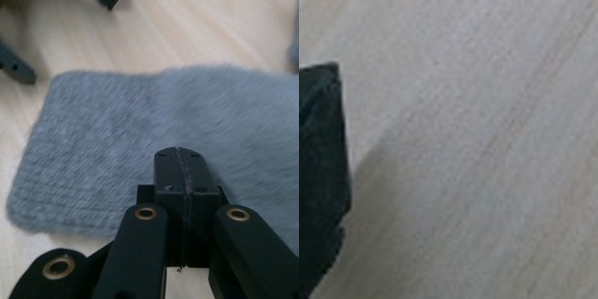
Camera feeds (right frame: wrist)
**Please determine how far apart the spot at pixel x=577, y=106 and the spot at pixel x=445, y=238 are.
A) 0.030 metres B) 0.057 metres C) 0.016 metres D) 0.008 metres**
A

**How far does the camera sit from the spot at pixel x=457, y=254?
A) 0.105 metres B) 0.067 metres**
A

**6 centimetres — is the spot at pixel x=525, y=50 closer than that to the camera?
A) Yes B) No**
B

